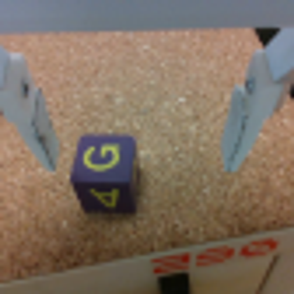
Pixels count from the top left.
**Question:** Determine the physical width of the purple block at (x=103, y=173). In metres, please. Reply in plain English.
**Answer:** I'd put it at 0.036 m.

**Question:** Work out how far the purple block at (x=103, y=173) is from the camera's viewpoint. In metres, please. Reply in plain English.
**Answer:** That's 0.206 m.

